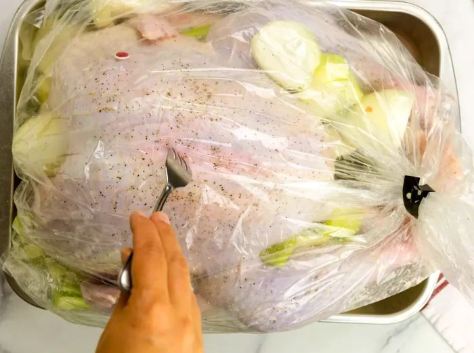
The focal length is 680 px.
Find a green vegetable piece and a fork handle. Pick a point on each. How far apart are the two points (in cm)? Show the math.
Green vegetable piece: pixel (303, 241), depth ≈ 66.6 cm
Fork handle: pixel (128, 264), depth ≈ 51.2 cm
Difference across the image ≈ 14.7 cm
Depth difference = 66.6 − 51.2 = 15.4 cm
Distance = √(difference across the image² + depth difference²) = √(14.7² + 15.4²) = 21.3 cm
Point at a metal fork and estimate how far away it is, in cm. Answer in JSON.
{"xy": [173, 182], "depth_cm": 62.5}
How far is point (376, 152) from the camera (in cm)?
67.4
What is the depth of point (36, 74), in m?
0.707
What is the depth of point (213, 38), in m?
0.699
